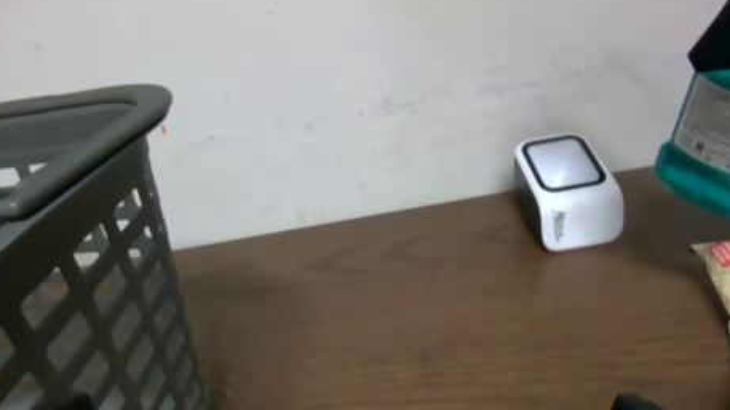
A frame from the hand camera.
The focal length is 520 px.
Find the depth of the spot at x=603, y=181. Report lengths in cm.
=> Around 54.8cm.
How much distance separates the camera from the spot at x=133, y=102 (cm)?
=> Around 28.3cm.
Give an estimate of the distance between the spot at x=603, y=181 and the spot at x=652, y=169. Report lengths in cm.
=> Around 18.6cm.
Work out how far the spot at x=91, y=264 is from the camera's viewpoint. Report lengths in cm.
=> Around 23.9cm.
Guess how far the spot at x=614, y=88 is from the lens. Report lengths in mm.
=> Around 644mm.
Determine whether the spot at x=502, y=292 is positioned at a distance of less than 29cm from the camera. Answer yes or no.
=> No.
